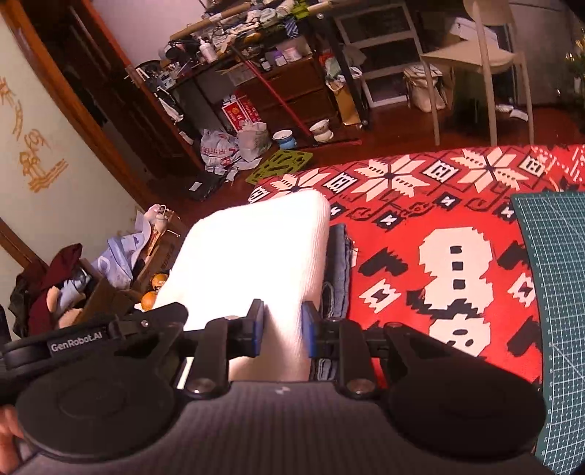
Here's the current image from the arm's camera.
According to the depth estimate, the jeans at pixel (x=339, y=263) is 20.9 centimeters from the camera.
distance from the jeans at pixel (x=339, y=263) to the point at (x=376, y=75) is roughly 162.0 centimeters
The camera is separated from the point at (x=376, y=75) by 135.0 centimeters.
